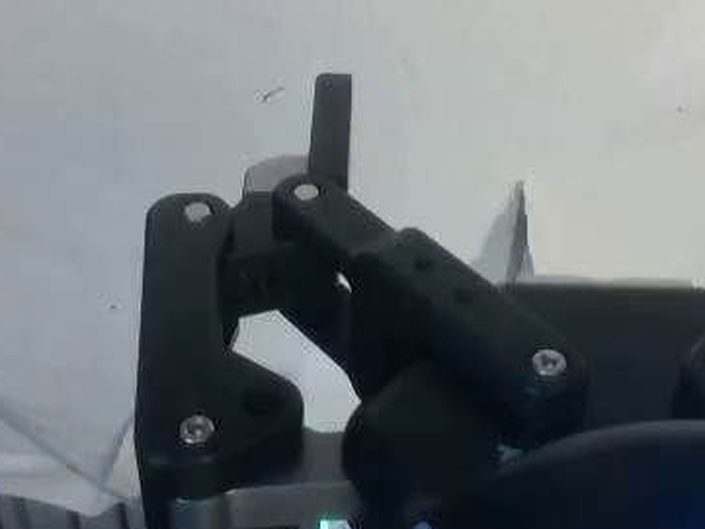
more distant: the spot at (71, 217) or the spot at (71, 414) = the spot at (71, 414)
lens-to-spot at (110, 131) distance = 27.5 inches
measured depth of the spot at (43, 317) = 32.4 inches
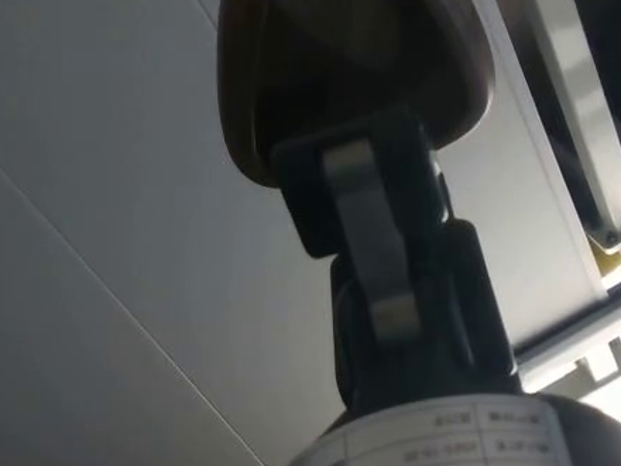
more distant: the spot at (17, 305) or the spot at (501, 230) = the spot at (501, 230)
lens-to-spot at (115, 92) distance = 55.5 inches
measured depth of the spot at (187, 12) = 54.1 inches
